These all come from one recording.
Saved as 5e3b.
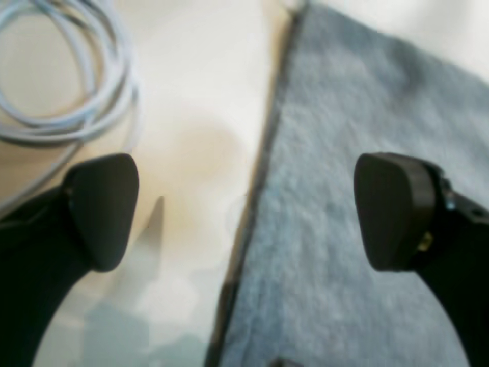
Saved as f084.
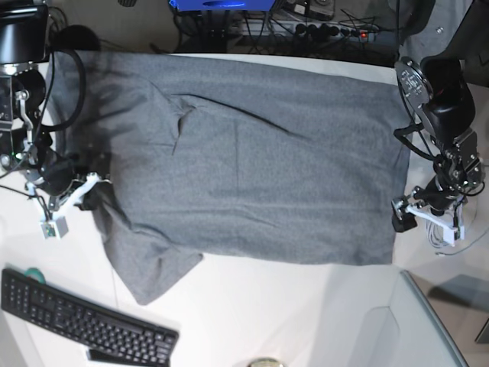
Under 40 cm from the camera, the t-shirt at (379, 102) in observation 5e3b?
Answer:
Yep.
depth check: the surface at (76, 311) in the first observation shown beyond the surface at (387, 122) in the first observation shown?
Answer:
Nope.
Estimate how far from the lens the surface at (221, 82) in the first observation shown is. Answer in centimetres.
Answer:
17.3 cm.
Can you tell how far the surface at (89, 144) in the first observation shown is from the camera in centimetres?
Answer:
16.0 cm.
